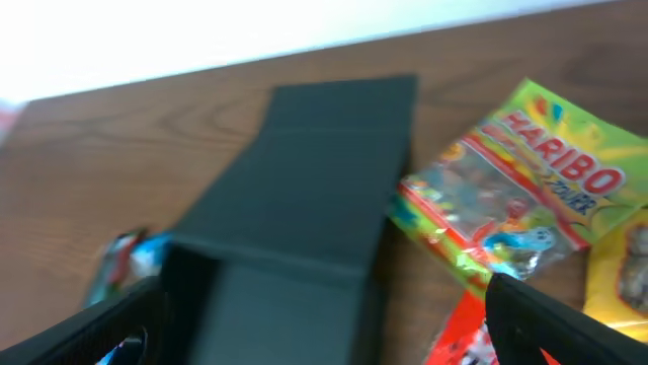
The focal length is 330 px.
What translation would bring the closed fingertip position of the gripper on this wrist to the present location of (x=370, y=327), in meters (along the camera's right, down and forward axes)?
(0.036, 0.074, 0.147)

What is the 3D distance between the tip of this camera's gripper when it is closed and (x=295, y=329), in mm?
239

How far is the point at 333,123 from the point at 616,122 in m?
0.27

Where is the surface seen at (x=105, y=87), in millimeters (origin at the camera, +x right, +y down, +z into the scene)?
(-425, -184, 643)

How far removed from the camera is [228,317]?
0.34 metres

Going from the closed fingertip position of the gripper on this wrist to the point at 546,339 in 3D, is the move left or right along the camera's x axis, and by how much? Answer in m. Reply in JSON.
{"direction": "right", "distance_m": 0.049}

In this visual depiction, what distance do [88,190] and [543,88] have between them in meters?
0.63

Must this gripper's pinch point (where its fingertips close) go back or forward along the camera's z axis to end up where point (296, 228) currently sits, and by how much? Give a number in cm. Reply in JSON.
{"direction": "forward", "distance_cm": 19.3}

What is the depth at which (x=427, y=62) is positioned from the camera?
0.38 metres

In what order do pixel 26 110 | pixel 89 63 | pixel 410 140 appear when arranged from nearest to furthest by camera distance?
pixel 410 140 → pixel 89 63 → pixel 26 110

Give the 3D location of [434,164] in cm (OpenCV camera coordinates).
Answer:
(11.1, -1.6, 32.1)

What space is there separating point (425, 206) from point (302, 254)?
121 millimetres

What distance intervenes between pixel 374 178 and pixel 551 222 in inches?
5.75

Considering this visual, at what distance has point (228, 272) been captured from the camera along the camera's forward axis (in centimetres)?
36.2

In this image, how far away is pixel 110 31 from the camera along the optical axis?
1.712 feet

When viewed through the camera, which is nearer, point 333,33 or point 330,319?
point 330,319

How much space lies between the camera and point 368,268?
9.37 inches

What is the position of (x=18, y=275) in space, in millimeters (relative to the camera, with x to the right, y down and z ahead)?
(-462, 144, 498)

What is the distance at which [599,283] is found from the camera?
21.9 centimetres

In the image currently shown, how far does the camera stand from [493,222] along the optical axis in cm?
26.7

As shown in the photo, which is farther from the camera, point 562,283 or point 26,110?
point 26,110

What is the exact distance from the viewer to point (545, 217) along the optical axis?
0.25 metres

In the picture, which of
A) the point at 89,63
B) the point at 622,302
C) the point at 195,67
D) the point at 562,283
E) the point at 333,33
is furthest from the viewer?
the point at 89,63

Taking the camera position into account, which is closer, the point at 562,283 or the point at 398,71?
the point at 562,283

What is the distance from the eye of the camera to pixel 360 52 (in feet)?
1.41

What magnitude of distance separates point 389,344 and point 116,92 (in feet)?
2.10

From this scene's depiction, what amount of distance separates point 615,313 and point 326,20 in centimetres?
40.8
